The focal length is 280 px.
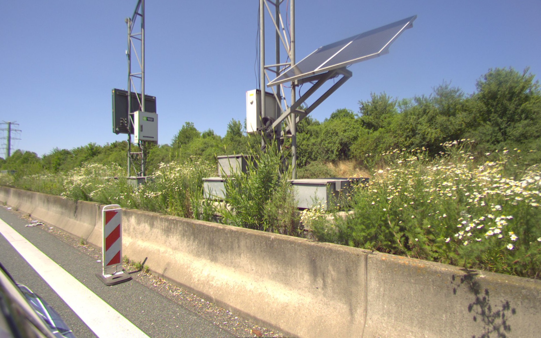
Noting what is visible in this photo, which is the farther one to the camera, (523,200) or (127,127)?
(127,127)

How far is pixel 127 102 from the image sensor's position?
746 cm

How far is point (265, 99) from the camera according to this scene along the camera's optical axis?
4030 mm

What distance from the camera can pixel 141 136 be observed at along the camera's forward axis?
6.85m

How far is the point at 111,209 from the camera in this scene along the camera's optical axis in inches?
218

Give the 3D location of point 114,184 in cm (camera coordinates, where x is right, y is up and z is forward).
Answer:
(-337, -35, 624)

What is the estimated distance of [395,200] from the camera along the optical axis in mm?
2652

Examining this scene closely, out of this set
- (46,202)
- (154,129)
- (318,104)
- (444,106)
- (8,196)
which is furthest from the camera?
(444,106)

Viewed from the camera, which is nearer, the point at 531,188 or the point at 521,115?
the point at 531,188

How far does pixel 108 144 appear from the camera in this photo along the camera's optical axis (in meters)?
76.8

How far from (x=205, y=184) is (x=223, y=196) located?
1.63ft

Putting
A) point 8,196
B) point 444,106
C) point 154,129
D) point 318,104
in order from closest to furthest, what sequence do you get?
point 318,104
point 154,129
point 8,196
point 444,106

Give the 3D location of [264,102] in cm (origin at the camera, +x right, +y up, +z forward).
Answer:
(-2, 91, 404)

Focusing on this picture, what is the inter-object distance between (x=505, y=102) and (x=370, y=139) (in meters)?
9.97

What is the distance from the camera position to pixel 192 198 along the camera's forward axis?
463 centimetres

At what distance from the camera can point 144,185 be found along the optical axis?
5524mm

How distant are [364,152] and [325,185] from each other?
24.7 metres

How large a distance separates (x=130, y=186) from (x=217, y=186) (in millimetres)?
2640

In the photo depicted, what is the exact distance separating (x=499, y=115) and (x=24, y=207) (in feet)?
97.6

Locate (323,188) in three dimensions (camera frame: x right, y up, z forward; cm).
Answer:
(59, -21, 294)

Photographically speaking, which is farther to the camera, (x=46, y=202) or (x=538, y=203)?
(x=46, y=202)

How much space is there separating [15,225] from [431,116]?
2733 centimetres

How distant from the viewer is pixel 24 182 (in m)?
13.4
